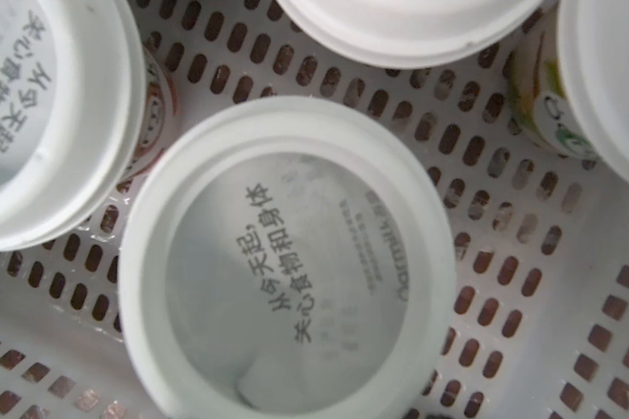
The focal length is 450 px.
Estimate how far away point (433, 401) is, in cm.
16.9
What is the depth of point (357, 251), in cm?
9.4
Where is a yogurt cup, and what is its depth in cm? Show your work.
Location: (286, 268)
Edge pixels: (123, 240), (449, 319)
Size in pixels = √((449 - 123)² + (319 - 240)²) = 335 px
True size ≈ 6.6 cm
Distance from the camera = focal length · true size / size in pixels = 450 · 6.6 / 335 = 8.9 cm
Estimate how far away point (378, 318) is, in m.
0.093
